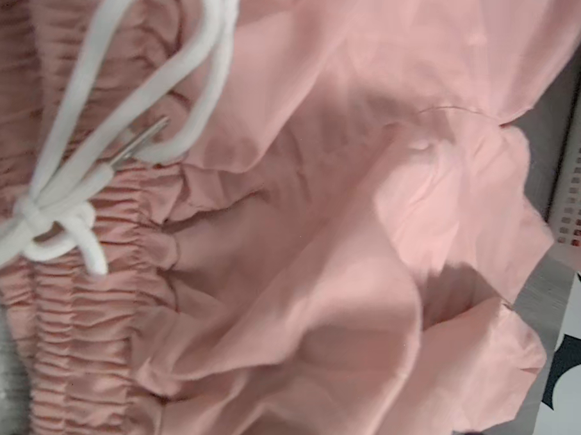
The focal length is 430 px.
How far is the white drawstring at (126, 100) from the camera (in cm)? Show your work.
Physical size ≈ 3.7 cm
Edge pixels: (76, 64), (190, 146)
Apparent size = √((190 − 76)² + (146 − 64)²) = 140 px
Depth = focal length × physical size ÷ apparent size = 430 × 3.7 ÷ 140 = 11.4 cm
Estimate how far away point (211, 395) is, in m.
0.128
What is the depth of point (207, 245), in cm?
15.6
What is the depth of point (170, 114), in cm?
12.4
